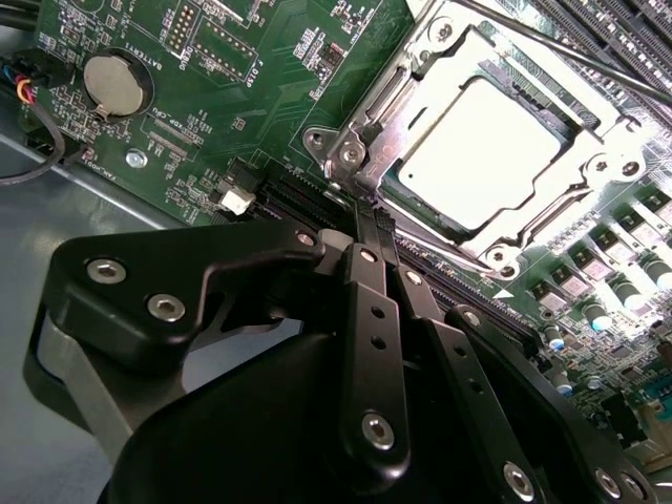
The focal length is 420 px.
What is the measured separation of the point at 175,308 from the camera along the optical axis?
0.241 feet

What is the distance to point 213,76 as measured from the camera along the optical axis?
0.139m

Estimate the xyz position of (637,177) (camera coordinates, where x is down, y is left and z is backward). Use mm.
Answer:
(-25, -107, -145)

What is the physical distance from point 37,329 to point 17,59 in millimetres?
102

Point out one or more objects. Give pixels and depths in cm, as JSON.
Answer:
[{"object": "cpu cover", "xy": [605, 167], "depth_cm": 13.8}]

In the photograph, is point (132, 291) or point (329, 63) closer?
point (132, 291)

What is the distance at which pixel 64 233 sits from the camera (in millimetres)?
167

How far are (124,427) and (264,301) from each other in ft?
0.170

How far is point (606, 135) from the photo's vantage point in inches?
5.31

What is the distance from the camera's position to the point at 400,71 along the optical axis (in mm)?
126

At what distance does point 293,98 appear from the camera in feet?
0.461

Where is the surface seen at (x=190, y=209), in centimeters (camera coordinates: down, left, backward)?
(-1.6, 5.9, -16.9)

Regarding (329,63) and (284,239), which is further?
(329,63)

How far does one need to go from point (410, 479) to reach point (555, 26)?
127mm

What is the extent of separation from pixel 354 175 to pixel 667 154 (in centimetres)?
10.6

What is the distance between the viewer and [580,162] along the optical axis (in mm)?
137

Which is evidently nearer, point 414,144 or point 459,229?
point 414,144

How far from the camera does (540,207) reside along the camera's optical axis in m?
0.148
